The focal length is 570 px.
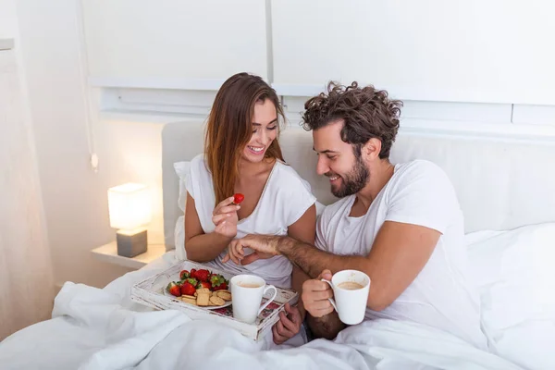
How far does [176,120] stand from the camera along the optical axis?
2541 millimetres

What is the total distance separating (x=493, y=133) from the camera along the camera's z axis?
1.89 metres

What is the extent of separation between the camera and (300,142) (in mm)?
2037

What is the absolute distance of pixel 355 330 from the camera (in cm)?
151

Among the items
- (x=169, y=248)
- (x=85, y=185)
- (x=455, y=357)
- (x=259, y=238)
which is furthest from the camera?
(x=85, y=185)

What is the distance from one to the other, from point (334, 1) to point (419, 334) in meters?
1.19

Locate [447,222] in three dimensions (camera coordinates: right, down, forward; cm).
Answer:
(46, 10, 154)

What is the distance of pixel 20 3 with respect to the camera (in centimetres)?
259

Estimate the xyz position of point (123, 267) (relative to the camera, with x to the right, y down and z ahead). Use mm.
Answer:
(-781, 420, 2898)

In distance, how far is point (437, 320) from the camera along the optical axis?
153cm

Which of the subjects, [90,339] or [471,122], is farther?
[471,122]

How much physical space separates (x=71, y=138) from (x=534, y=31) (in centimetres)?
209

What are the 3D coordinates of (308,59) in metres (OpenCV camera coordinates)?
(0.12, -0.47, 2.13)

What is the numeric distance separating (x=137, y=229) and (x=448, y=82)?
149 cm

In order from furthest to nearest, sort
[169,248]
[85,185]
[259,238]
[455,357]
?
[85,185] > [169,248] > [259,238] > [455,357]

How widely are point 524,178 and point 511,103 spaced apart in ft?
0.87

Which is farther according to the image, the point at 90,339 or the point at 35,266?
the point at 35,266

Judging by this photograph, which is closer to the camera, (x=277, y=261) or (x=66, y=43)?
(x=277, y=261)

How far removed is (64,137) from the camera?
279 cm

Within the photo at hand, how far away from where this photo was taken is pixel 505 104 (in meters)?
1.88

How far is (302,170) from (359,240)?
448mm

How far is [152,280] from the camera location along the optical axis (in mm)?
1757

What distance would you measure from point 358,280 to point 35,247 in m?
1.85
